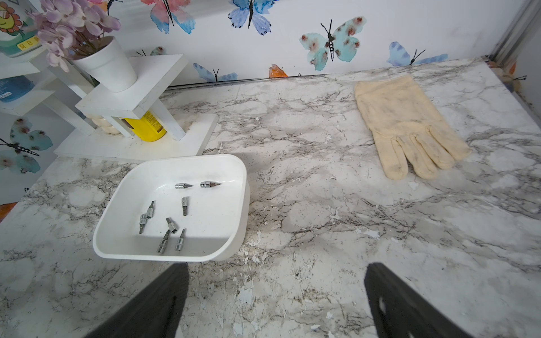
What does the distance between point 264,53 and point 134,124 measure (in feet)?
1.18

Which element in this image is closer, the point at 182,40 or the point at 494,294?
the point at 494,294

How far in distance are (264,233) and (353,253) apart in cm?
13.6

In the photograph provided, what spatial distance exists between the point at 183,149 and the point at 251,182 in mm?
187

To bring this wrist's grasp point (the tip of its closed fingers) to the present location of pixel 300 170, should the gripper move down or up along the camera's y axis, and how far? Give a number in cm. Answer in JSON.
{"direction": "up", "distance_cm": 4.5}

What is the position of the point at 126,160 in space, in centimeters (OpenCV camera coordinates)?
(-35.4, -1.6, 46.0)

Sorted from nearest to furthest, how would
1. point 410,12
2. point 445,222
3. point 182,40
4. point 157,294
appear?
point 157,294 < point 445,222 < point 410,12 < point 182,40

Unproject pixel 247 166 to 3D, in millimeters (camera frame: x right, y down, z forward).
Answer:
(-50, -1, 393)

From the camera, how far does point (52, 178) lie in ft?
1.61

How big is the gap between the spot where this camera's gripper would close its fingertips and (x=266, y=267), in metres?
0.21

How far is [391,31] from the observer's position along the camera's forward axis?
1.406ft

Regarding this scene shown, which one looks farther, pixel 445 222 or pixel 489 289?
pixel 445 222

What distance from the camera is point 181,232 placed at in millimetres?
341

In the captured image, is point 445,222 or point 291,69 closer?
point 445,222

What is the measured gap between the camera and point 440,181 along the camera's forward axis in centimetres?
30.1

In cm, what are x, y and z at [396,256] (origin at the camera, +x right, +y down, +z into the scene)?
(17.2, 11.4, 26.2)

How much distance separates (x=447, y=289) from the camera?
0.23 metres

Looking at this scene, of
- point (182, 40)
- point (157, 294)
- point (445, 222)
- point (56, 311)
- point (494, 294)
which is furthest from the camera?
point (182, 40)

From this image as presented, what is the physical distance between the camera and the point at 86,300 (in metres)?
0.31

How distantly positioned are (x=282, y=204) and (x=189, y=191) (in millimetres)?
194

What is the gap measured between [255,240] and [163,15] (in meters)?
0.57

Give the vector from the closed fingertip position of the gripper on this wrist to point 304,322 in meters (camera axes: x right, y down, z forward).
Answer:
(0.041, 0.135, 0.148)

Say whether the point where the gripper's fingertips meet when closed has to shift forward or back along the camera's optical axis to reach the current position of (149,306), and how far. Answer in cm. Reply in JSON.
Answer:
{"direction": "back", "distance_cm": 2.4}

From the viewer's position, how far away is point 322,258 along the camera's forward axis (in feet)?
0.91

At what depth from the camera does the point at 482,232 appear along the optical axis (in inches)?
10.10

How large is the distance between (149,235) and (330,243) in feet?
1.05

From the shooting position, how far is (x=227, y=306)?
0.27 m
